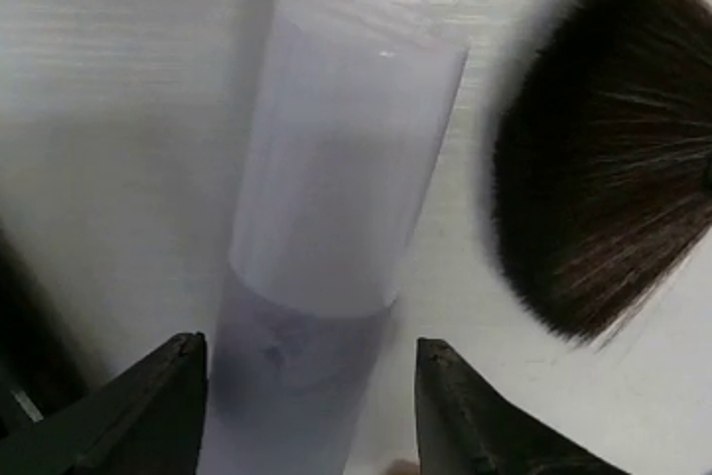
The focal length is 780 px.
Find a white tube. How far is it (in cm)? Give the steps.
Pixel: (322, 261)
Edge pixels: (227, 272), (391, 306)
Apparent size = sqrt((391 - 227)**2 + (306 - 272)**2) = 167 px
True size ~ 2.9 cm
Distance from the camera = focal length * true size / apparent size = 780 * 2.9 / 167 = 13.5 cm
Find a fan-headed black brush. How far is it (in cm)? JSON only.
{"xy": [618, 142], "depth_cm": 13.5}
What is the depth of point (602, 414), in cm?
19.0
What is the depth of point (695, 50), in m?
0.128
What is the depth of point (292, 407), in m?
0.139
